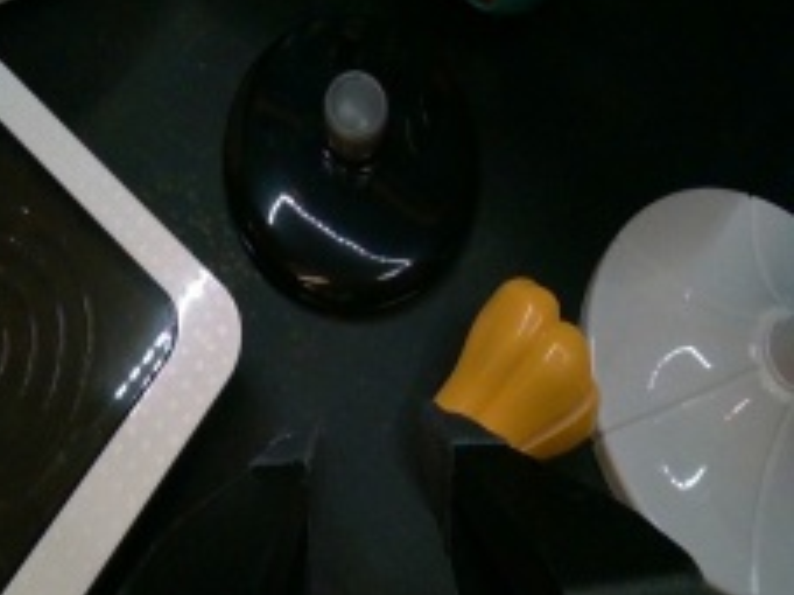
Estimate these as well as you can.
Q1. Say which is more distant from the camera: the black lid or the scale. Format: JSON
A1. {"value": "black lid"}

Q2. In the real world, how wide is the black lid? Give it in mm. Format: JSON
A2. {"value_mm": 106}

